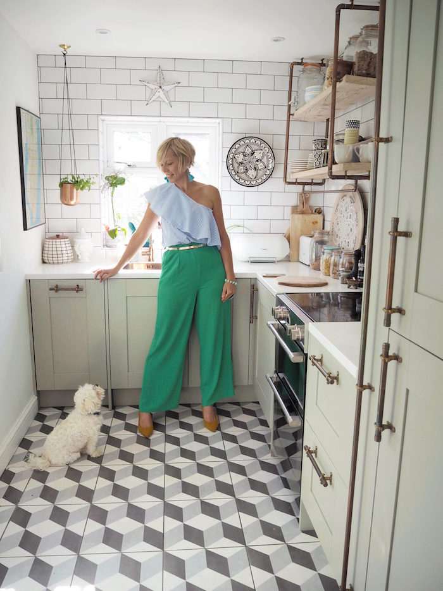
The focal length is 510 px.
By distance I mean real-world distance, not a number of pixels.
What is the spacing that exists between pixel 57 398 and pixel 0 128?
5.59 ft

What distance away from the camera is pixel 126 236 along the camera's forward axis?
12.2 ft

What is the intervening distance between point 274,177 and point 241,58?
83cm

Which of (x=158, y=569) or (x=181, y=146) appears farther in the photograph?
(x=181, y=146)

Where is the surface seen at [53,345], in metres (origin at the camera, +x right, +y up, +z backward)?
(-1.06, -0.32, -3.21)

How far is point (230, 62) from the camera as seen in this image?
3.52 metres

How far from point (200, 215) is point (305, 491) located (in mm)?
1536

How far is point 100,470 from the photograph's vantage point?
2604 millimetres

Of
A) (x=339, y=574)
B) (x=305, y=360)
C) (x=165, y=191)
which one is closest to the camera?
(x=339, y=574)

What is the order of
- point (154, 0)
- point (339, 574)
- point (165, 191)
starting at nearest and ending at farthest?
point (339, 574)
point (154, 0)
point (165, 191)

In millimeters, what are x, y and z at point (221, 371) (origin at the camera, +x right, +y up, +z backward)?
(2, -466, -3121)

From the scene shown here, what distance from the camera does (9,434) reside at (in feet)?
8.96

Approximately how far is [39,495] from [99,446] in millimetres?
489

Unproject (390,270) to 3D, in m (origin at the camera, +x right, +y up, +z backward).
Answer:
(0.41, 0.06, -1.24)

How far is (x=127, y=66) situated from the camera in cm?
347

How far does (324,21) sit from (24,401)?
2.73 m

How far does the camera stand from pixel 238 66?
139 inches

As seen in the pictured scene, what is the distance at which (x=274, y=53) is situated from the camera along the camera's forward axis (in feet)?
10.9

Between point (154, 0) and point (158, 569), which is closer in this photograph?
point (158, 569)

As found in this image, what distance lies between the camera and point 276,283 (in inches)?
109

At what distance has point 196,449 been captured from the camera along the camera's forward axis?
281 centimetres

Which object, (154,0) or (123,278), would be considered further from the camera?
(123,278)

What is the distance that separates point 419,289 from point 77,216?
2940 millimetres
